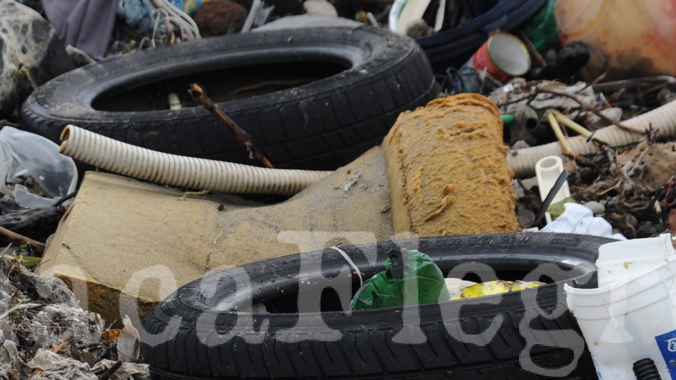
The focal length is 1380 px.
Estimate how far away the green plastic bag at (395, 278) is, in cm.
371.5
